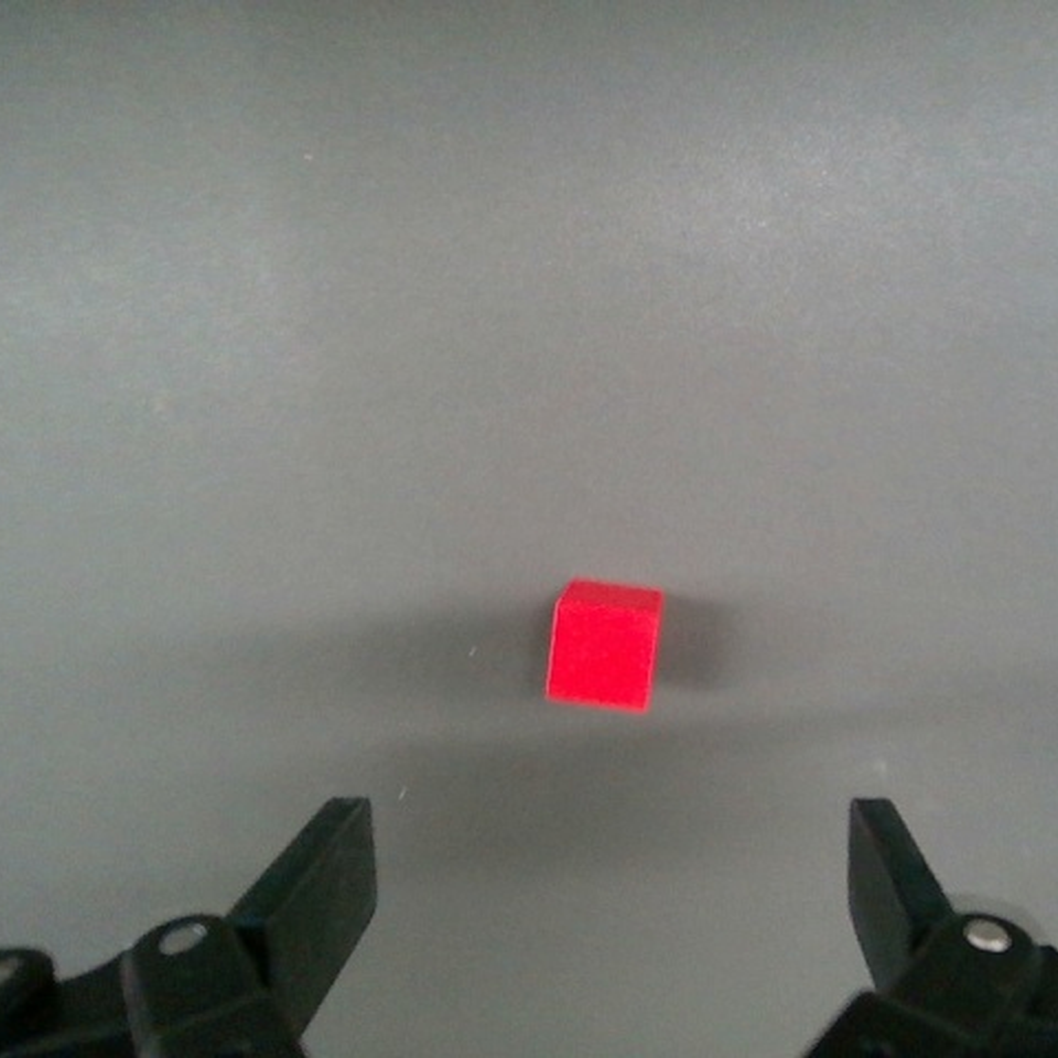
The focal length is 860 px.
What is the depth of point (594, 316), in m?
0.304
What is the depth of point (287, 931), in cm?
11.9
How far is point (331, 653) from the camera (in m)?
0.325
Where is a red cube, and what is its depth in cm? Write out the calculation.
Pixel: (607, 622)
Edge pixels: (596, 704), (611, 586)
Apparent size = sqrt((611 - 596)**2 + (704 - 586)**2) = 119 px
True size ~ 4.1 cm
Distance from the camera = focal length * true size / apparent size = 860 * 4.1 / 119 = 29.6 cm
